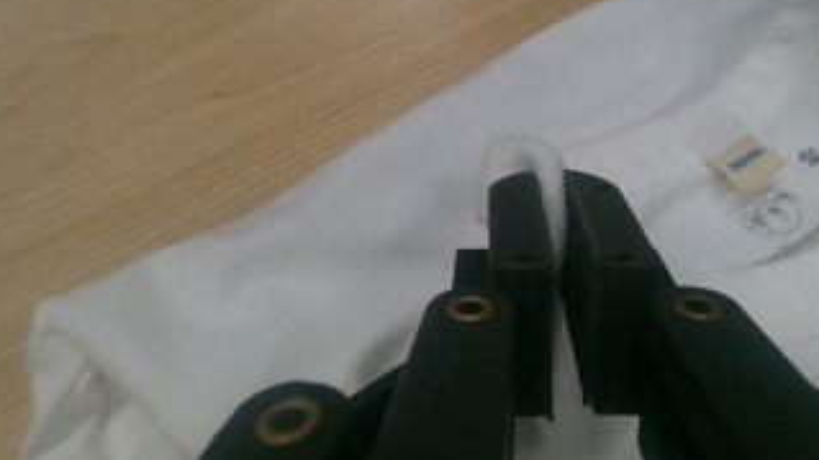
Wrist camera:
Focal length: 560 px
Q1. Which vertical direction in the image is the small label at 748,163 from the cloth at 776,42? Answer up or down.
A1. down

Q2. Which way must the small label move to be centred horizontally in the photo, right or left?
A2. left

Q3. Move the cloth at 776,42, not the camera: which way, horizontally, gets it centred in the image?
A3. left

